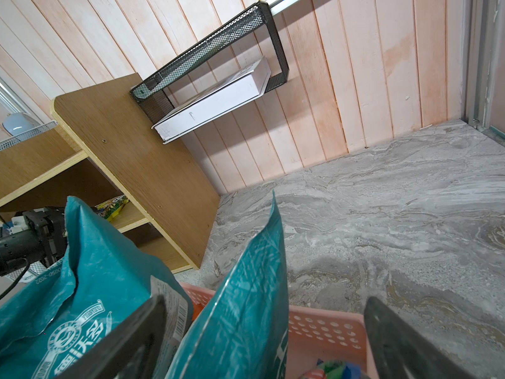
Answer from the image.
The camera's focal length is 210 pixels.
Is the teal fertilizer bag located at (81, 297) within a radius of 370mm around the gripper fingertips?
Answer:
Yes.
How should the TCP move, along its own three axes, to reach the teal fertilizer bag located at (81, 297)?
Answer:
Left by 176mm, down by 92mm, forward by 74mm.
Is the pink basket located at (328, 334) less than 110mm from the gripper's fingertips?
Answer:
No.
